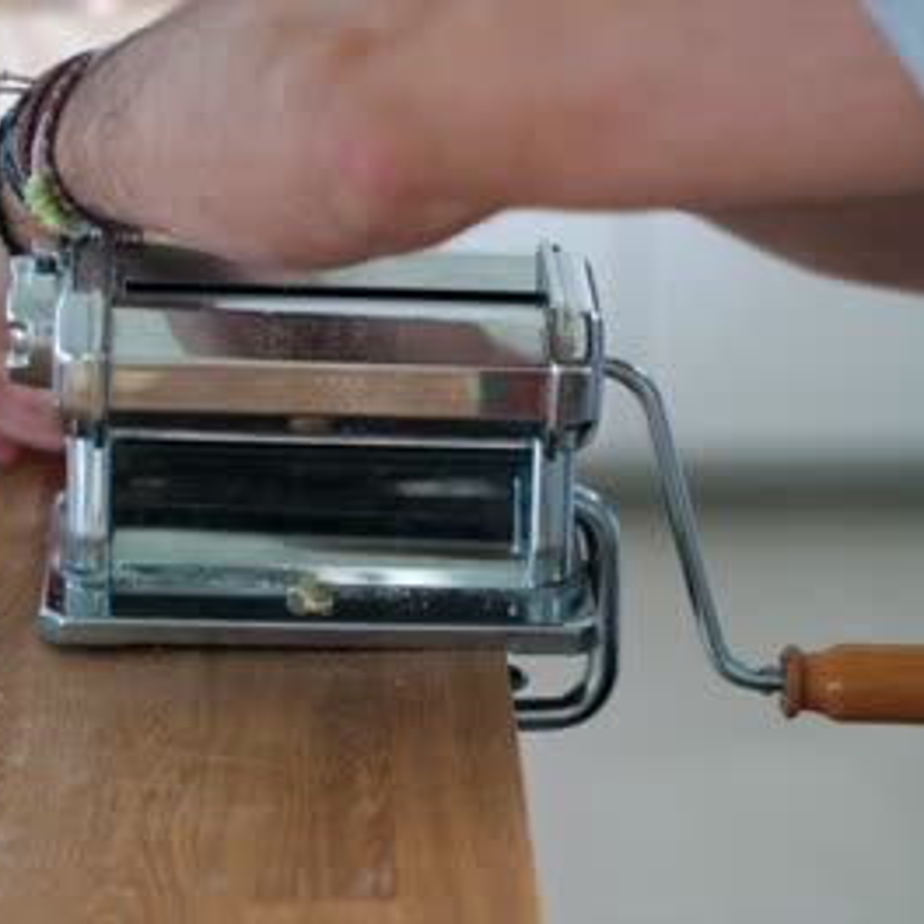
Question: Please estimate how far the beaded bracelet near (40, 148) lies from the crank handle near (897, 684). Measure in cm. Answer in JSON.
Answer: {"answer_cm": 37.8}

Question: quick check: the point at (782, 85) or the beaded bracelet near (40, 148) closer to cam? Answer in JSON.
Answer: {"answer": "point at (782, 85)"}

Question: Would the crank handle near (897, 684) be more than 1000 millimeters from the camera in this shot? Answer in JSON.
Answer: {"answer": true}

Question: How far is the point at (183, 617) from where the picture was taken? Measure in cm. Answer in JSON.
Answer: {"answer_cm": 156.6}

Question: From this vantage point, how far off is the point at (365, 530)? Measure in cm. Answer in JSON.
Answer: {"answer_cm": 161.0}

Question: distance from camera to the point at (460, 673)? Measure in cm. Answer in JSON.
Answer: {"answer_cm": 156.1}

